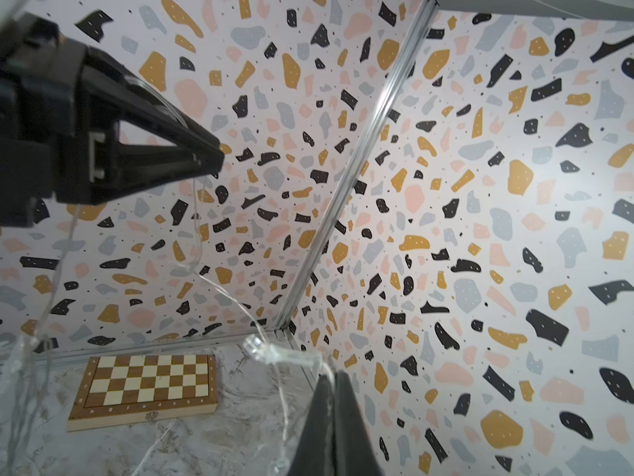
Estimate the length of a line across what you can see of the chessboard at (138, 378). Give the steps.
Real size ~ 12.7 cm
Edges: (135, 355), (144, 420)
Size in pixels = sqrt((144 - 135)**2 + (420 - 355)**2) = 66 px
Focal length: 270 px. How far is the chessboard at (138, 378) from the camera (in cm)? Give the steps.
Depth = focal length * real size / size in pixels = 270 * 12.7 / 66 = 52.0 cm
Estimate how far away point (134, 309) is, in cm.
63.6
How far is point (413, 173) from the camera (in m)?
0.639
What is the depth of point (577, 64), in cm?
44.1
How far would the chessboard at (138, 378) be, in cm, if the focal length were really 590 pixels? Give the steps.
Depth = focal length * real size / size in pixels = 590 * 12.7 / 66 = 113.5 cm
